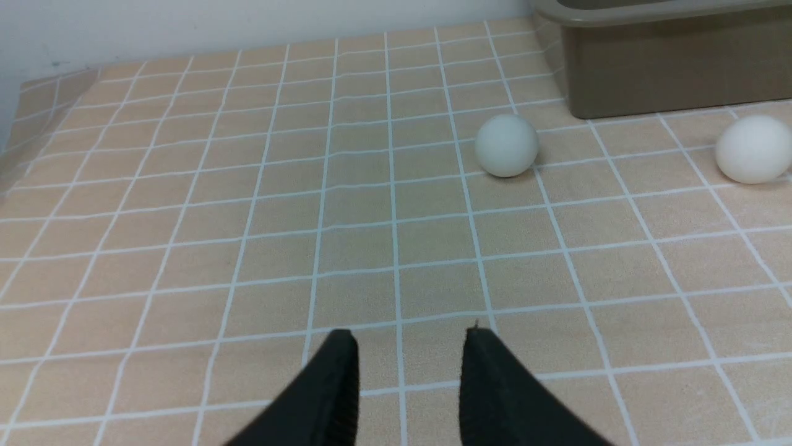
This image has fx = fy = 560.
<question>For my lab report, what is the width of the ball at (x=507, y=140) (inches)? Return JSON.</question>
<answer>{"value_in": 1.6}</answer>
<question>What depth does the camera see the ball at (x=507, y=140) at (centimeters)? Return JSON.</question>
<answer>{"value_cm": 34.9}</answer>
